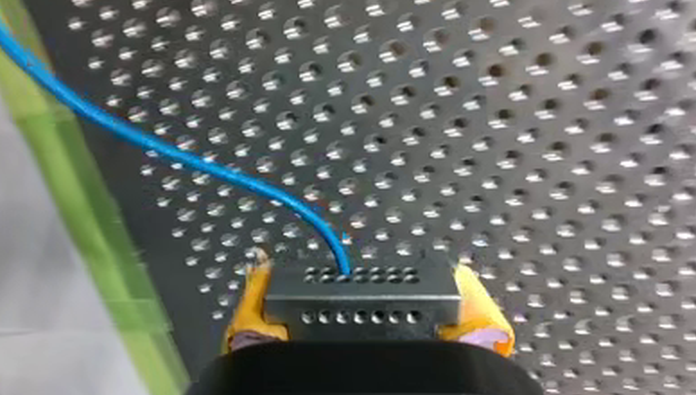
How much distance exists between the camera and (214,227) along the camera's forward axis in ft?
1.01

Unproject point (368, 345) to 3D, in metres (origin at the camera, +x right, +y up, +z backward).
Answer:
(0.003, -0.023, -0.084)

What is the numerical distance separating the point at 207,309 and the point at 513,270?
187mm

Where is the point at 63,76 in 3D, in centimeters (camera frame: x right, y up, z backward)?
(-14.9, 6.3, -28.6)

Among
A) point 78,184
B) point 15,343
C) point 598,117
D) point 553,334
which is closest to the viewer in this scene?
point 598,117

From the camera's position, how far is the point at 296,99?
264 mm

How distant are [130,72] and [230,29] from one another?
2.42 inches

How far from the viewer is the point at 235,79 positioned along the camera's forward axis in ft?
0.87

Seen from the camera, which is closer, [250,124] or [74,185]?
[250,124]

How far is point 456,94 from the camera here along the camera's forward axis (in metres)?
0.24

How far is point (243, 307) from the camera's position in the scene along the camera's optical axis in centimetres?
11.8

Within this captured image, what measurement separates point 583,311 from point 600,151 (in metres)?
0.09

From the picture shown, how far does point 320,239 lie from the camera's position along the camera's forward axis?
0.969ft

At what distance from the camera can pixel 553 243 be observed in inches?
10.41

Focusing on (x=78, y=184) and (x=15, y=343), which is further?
(x=15, y=343)

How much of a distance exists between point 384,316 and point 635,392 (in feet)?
0.81

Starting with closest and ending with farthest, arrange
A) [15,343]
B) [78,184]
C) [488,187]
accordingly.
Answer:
[488,187]
[78,184]
[15,343]

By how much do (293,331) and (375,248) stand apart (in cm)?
17.8

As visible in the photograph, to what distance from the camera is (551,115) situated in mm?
239

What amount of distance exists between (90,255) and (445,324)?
292 mm

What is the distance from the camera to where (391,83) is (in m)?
0.25

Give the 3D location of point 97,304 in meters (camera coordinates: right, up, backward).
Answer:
(-0.168, -0.072, -0.363)

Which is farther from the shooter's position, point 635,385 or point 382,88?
point 635,385
